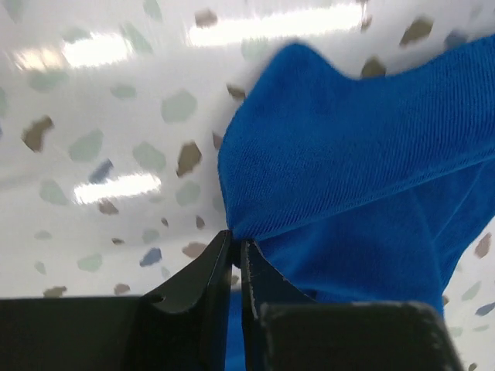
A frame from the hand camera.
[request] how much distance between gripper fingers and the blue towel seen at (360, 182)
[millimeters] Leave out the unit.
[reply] 68
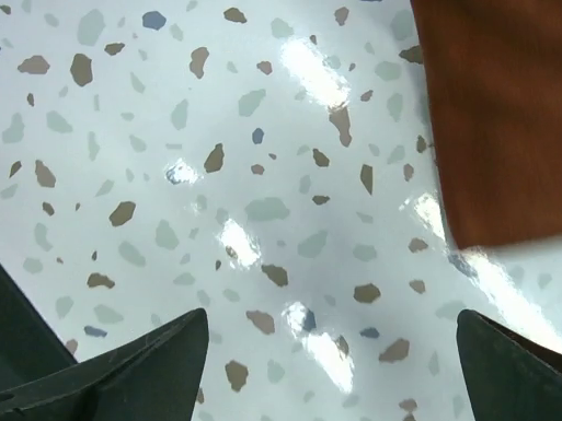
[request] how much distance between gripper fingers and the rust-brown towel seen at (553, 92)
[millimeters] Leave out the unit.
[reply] 194
